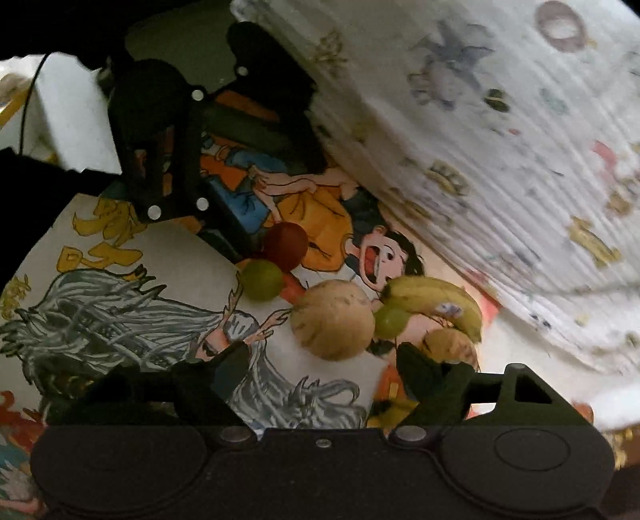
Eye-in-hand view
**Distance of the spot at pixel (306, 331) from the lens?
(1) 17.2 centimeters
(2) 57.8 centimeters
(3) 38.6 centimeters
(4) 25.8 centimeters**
(1)

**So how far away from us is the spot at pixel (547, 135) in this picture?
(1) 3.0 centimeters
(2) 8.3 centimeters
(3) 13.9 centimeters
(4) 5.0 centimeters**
(3)

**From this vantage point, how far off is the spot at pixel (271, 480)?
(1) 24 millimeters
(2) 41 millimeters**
(2)

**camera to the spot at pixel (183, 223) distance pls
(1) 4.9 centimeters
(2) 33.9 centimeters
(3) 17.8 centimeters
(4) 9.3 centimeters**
(3)

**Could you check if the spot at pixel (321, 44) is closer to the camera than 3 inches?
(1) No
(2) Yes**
(1)

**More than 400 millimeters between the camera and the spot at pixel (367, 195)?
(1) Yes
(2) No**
(2)

